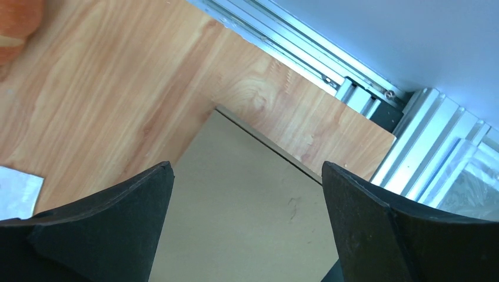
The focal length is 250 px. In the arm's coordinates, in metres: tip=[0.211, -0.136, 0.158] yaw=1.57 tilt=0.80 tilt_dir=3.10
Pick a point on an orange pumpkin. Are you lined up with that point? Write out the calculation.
Orange pumpkin: pixel (21, 19)
Spot straight below the gripper: (237, 152)
Offset right in the image ≈ -0.209 m
Offset up in the image ≈ 0.131 m
Image right, in the arm's axes = (cos(yaw), sin(yaw)) = (cos(1.57), sin(1.57)) = (0.001, 1.000)
Image up, in the arm's axes = (-sin(yaw), cos(yaw)) = (-1.000, 0.001)
Move = offset right · image right + offset up · image up = -0.209 · (0.001, 1.000) + 0.131 · (-1.000, 0.001) = (-0.131, -0.209) m
Target = tip + move = (0.211, -0.136) + (-0.131, -0.209) = (0.080, -0.345) m
Length of the move = √((-0.131)² + (-0.209)²) = 0.247 m
Lined up (within 0.02 m)? 0.247 ≥ 0.02, so no
